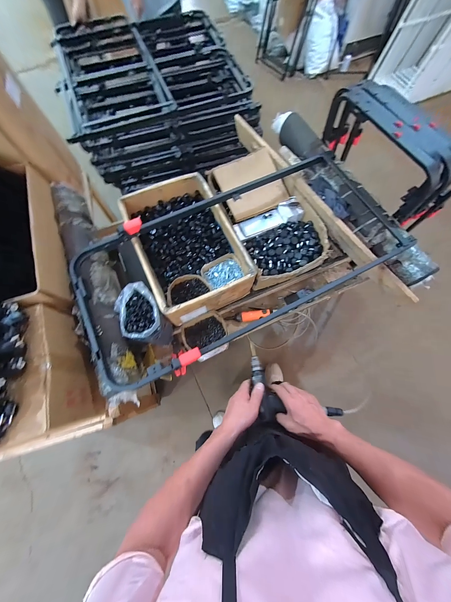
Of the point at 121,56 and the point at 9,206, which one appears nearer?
the point at 9,206

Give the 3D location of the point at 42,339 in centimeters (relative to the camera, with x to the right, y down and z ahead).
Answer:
(-50.2, 10.6, 58.6)

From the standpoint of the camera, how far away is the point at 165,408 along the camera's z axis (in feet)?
4.436

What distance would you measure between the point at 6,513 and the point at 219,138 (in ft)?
8.284

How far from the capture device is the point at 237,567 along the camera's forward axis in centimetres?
22.1

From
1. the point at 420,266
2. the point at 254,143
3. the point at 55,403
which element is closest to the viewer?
the point at 55,403

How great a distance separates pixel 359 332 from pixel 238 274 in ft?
3.901

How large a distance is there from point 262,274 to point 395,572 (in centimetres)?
68.8

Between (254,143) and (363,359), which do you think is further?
(363,359)

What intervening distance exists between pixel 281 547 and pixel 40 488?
66.45 inches

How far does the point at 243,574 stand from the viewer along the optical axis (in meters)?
0.214

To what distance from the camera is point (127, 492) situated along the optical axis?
121.6 cm

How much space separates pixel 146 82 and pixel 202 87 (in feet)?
1.226

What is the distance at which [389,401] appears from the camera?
1420 millimetres

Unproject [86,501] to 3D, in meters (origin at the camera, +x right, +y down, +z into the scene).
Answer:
(-0.784, 1.133, 1.205)

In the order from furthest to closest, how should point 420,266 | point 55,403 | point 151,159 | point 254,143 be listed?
point 151,159
point 254,143
point 420,266
point 55,403

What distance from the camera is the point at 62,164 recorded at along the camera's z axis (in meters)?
0.925

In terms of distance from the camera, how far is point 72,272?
2.212 ft

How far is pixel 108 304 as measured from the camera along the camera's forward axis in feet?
2.274

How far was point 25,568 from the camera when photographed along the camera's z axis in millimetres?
1132

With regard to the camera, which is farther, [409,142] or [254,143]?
[254,143]

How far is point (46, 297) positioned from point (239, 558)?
0.731 metres

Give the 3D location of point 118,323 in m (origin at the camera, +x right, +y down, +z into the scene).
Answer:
(-0.345, 0.072, 0.690)
